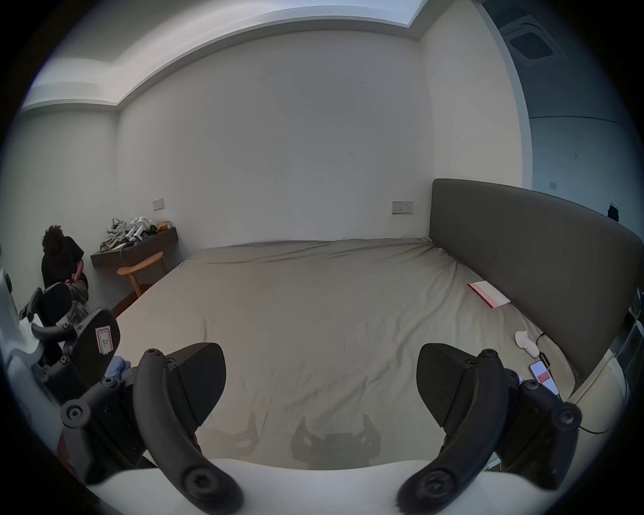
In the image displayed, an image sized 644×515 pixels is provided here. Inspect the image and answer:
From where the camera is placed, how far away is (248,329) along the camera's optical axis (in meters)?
0.628

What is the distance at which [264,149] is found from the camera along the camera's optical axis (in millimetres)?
1225

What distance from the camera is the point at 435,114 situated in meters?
1.036

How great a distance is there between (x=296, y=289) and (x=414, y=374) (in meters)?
0.605

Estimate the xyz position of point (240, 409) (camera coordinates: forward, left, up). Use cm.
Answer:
(34.7, 20.3, -37.9)

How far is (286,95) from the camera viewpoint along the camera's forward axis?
106.0 centimetres

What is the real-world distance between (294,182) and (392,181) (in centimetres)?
73.8

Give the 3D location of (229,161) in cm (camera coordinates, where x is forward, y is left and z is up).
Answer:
(125.2, 72.2, 75.1)

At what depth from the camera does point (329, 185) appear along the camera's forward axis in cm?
133.6

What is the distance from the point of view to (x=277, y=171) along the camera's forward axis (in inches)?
50.91

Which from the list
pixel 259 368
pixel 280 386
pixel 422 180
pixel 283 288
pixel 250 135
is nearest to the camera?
pixel 280 386

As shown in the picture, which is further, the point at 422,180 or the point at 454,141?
the point at 422,180

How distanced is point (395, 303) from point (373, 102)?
139.1 cm

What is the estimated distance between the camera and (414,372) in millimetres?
427

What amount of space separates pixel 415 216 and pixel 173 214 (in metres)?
2.152

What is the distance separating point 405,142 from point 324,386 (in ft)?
5.123

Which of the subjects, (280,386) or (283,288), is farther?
(283,288)

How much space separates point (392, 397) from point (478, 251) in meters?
0.914

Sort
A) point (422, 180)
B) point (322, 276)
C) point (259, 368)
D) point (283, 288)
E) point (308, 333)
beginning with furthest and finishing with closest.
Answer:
1. point (422, 180)
2. point (322, 276)
3. point (283, 288)
4. point (308, 333)
5. point (259, 368)

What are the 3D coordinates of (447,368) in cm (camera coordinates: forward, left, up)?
(6.3, -5.6, -4.9)

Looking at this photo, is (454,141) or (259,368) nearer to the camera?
(259,368)

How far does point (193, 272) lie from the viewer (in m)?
1.080

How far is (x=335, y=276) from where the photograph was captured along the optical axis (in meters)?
0.970
